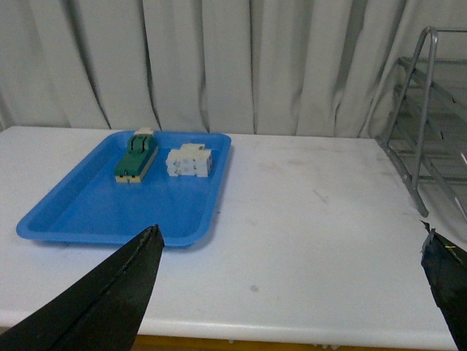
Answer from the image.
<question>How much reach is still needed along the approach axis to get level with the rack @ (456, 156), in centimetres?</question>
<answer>Approximately 32.0 centimetres.</answer>
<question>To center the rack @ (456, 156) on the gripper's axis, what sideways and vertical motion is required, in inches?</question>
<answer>Move 10.7 inches right and 6.0 inches down.</answer>
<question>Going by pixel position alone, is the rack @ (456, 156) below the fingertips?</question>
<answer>No.</answer>
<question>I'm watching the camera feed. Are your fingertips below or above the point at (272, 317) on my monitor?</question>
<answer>In the photo, the fingertips are above the point at (272, 317).</answer>
